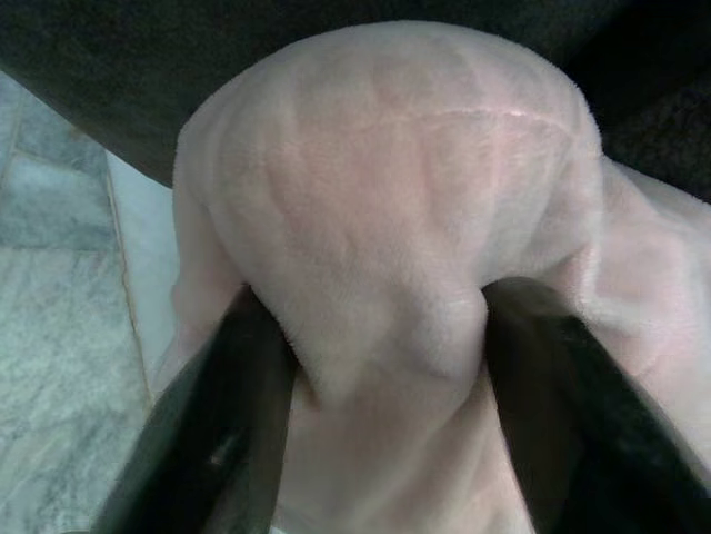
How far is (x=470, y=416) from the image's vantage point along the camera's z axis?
0.09 metres

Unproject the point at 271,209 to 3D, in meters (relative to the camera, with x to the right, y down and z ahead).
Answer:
(-0.013, -0.008, 0.068)

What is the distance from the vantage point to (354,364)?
0.08 m

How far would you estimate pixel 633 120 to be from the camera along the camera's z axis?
126mm

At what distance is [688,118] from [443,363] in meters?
0.10

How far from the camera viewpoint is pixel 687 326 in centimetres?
10.2

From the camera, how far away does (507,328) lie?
0.08m

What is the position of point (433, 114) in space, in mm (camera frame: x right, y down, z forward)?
(11, -23, 67)

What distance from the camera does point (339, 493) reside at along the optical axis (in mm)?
97

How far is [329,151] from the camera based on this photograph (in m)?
0.07

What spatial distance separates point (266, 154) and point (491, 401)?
0.216 feet

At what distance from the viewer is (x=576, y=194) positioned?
0.291 feet

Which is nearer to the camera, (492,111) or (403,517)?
(492,111)

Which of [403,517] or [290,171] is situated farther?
[403,517]

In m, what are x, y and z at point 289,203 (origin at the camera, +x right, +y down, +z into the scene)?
(-0.011, -0.009, 0.068)

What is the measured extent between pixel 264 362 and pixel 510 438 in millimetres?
49

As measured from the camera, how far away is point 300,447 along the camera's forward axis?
0.09m

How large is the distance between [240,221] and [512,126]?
4.6cm

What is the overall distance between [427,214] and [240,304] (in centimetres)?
3.3

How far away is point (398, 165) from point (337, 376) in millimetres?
40

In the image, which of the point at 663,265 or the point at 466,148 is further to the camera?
the point at 663,265
